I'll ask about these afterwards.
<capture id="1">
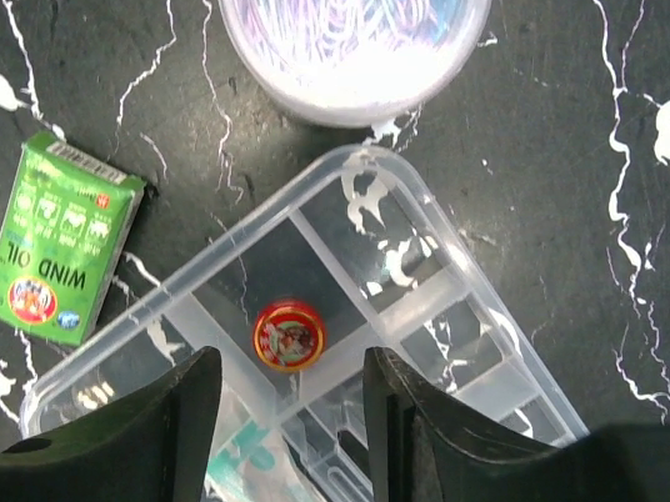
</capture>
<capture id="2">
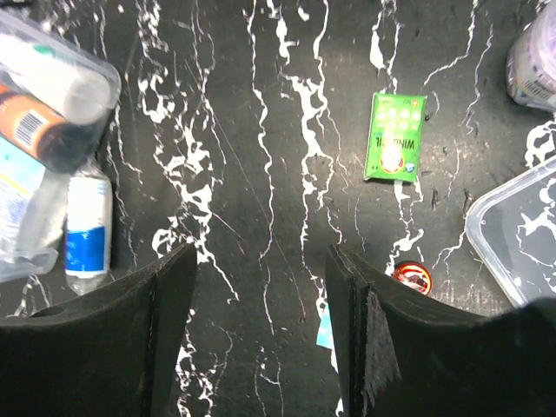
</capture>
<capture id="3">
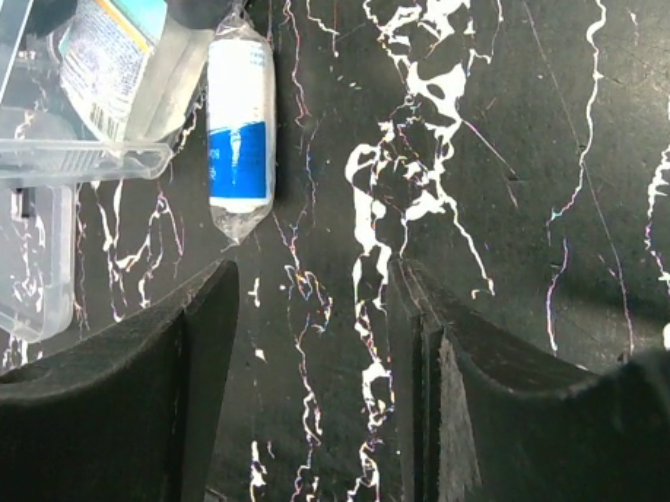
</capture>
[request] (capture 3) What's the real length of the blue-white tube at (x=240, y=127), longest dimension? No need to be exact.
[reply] Somewhere around 4 inches.
